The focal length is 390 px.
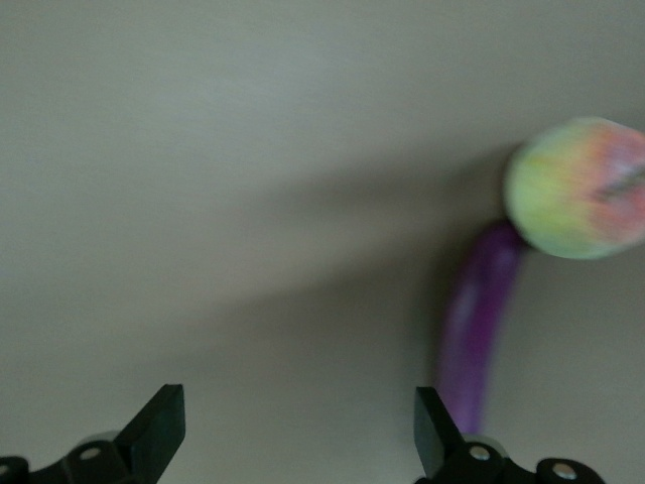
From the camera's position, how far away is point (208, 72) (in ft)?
0.823

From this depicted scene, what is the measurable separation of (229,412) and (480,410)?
20.0 centimetres

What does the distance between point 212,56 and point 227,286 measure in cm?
15.8

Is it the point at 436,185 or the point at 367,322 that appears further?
the point at 367,322

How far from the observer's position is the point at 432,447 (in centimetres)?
12.2

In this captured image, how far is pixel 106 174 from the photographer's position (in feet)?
0.890

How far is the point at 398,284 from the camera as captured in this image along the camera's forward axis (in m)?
0.290

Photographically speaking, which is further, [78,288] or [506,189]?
[78,288]

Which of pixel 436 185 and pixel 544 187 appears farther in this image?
pixel 436 185

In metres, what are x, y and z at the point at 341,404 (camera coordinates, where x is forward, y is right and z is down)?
(0.322, 0.013, 0.131)

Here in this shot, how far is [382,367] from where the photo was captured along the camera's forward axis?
31.1 centimetres

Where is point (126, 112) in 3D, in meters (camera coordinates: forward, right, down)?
(0.259, -0.133, -0.090)

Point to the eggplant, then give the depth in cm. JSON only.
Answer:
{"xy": [475, 333], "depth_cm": 26.2}

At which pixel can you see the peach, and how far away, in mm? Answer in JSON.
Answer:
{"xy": [579, 187], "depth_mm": 207}

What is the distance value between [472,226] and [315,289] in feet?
0.399

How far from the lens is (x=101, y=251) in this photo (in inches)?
11.33

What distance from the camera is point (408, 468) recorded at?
1.116 ft

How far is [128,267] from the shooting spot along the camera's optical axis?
0.291 m

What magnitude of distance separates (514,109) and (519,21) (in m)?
0.051
